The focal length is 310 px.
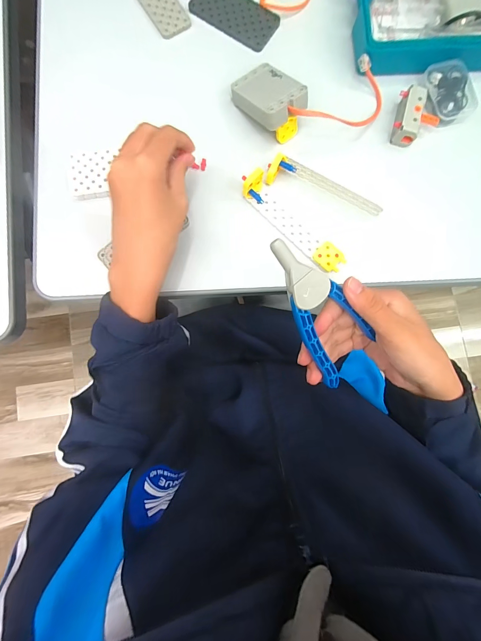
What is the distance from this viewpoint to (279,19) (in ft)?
1.160

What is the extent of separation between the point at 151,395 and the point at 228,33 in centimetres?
41.6

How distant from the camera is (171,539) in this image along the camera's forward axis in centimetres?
20.2

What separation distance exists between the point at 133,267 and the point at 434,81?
38.4 centimetres

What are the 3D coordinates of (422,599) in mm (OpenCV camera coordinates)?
(79, 122, 134)

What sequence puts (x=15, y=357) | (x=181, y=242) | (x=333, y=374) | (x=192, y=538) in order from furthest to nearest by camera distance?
(x=15, y=357), (x=181, y=242), (x=333, y=374), (x=192, y=538)

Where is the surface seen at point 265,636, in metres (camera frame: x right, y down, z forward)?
(0.011, 0.141, 0.137)

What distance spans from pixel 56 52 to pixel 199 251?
0.919 feet

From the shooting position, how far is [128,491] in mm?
253

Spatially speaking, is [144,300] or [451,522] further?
[144,300]

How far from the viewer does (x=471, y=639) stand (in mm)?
123

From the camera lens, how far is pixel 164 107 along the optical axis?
346 mm

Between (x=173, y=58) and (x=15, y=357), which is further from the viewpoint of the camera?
(x=15, y=357)

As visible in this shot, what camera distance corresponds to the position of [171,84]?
0.349m

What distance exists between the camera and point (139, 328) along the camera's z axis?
0.905 feet

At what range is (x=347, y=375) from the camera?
46.0 cm

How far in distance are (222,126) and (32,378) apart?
927mm

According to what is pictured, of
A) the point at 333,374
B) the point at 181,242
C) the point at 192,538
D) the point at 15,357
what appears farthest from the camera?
the point at 15,357

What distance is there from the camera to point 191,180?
337 millimetres

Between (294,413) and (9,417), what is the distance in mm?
943

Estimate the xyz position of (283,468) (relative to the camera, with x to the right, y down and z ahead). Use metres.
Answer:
(0.039, 0.133, 0.275)

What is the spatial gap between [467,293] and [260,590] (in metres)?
1.084
